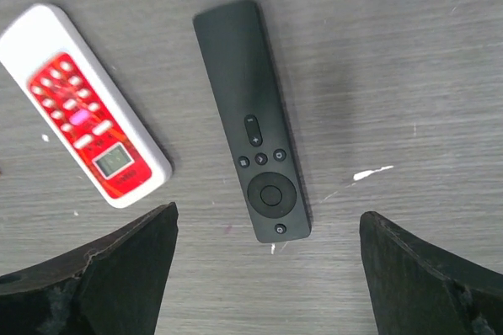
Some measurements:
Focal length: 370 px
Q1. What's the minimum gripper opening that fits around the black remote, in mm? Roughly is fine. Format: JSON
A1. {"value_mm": 39}

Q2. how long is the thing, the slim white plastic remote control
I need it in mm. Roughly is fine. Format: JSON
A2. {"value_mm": 134}

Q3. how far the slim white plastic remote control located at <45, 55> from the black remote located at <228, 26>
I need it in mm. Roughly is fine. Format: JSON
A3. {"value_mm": 121}

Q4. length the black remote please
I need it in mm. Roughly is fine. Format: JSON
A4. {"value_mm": 149}

